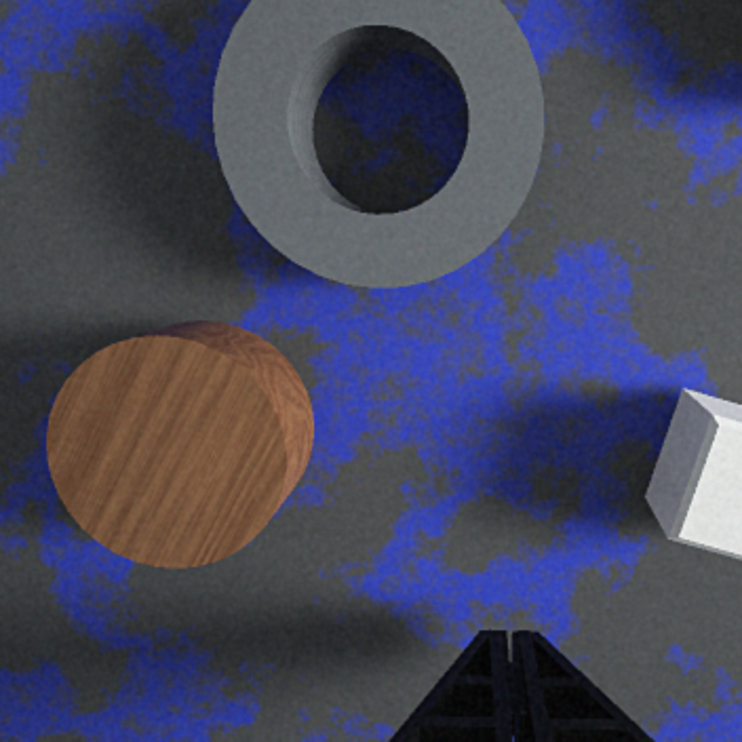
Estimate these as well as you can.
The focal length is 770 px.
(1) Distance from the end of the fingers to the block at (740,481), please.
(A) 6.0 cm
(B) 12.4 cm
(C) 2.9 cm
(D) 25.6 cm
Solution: (A) 6.0 cm
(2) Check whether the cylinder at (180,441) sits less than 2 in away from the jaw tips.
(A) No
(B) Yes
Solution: (A) No
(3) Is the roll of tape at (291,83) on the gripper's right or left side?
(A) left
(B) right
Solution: (A) left
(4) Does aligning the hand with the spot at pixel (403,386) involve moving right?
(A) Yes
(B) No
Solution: (B) No
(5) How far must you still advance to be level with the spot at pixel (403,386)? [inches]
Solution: 0.5 in.
